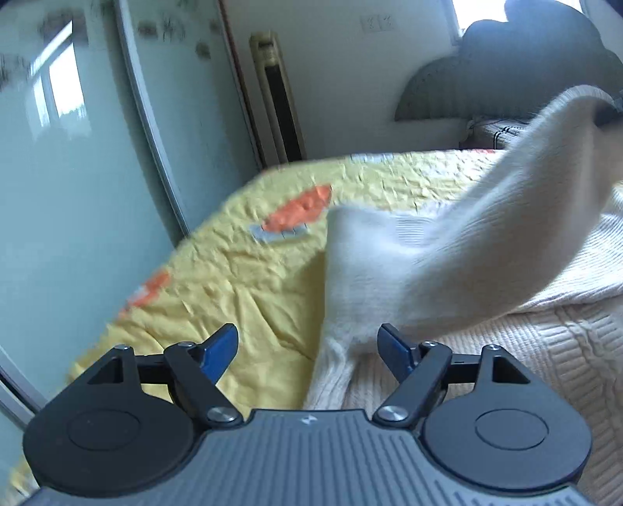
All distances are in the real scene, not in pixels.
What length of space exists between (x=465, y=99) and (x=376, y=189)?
1.158 meters

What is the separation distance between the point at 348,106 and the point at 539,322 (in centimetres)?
137.7

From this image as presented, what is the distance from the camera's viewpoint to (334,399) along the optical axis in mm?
153

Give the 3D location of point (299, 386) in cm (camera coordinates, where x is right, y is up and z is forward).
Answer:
(-0.7, -8.8, 18.7)

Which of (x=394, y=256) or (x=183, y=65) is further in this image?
(x=183, y=65)

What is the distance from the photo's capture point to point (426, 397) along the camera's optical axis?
0.217ft

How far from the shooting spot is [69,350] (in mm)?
449

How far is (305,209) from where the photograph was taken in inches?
17.97

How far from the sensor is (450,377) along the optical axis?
3.41 inches

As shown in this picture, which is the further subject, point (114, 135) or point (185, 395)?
point (114, 135)

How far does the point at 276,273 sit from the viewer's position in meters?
0.310

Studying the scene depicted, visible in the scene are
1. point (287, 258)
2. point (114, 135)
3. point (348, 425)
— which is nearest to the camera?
point (348, 425)

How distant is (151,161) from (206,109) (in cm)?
40.9

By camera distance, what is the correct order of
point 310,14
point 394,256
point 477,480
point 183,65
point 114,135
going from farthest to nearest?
point 310,14 > point 183,65 > point 114,135 > point 394,256 > point 477,480

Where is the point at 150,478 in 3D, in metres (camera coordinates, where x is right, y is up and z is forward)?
(-0.030, -0.041, 0.036)

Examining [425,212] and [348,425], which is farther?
[425,212]

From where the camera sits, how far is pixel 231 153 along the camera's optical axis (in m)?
1.225

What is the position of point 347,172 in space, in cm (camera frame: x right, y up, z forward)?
(8.3, 18.4, 59.9)

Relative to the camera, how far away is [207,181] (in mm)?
1027

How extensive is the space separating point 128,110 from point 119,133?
0.086 meters

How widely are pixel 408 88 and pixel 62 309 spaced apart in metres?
1.567

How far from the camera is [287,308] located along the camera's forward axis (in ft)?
0.854

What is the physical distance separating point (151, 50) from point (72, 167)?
507 millimetres
